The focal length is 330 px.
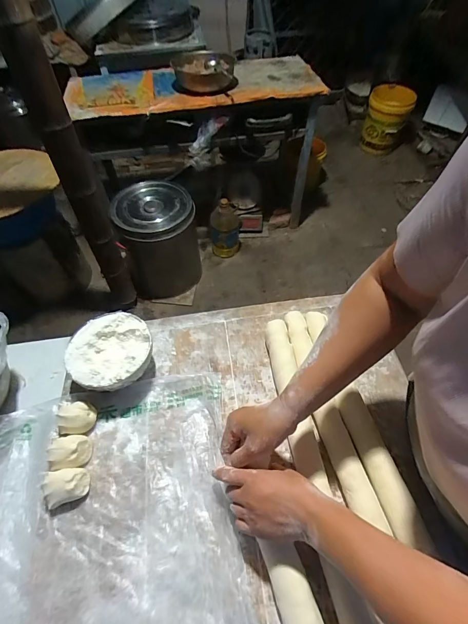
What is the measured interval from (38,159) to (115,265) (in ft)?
1.746

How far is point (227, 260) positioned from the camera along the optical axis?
1968mm

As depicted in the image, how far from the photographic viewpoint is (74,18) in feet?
6.789

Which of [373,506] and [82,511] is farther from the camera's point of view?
[82,511]

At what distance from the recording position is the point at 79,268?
1.697m

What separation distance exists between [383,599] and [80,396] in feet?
1.666

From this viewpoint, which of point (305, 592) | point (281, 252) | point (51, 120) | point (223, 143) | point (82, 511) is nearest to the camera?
point (305, 592)

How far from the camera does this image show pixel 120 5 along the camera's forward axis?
1608mm

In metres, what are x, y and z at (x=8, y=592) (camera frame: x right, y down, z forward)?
(-0.291, 0.363, 0.426)

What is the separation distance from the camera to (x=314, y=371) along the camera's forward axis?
408mm

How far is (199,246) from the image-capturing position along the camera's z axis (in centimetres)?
198.5

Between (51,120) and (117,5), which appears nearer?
(51,120)

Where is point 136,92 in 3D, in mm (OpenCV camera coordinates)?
(-413, -932, 1403)

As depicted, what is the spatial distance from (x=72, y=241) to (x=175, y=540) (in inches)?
59.75

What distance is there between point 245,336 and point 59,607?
462mm

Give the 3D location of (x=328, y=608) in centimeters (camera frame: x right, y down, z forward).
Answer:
(11.6, 36.3, 40.5)

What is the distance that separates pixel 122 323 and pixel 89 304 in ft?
4.107

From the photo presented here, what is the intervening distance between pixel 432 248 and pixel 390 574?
0.292 m

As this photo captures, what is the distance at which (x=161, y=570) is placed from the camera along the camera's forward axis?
1.421ft

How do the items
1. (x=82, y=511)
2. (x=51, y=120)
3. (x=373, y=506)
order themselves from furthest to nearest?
(x=51, y=120)
(x=82, y=511)
(x=373, y=506)

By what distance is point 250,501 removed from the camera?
0.399 meters

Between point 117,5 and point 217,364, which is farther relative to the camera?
point 117,5

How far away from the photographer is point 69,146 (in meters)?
1.109
